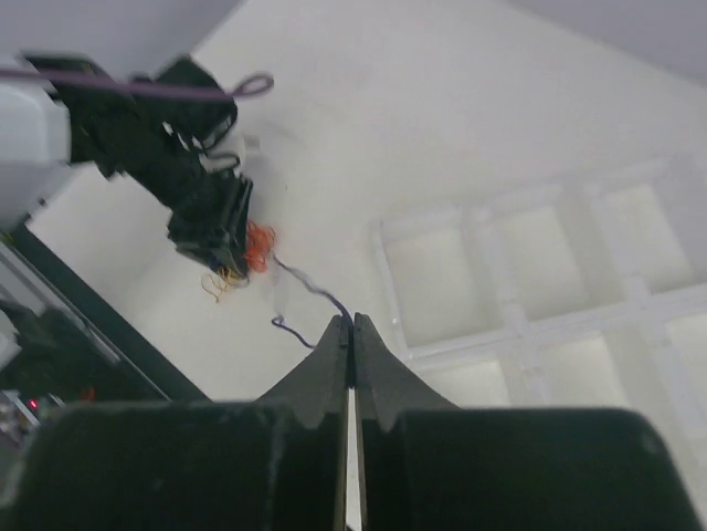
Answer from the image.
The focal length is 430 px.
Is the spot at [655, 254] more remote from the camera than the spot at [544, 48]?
no
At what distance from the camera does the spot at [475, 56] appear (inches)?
It's about 24.2 inches away.
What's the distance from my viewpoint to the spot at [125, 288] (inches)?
It's roughly 22.7 inches from the lens.
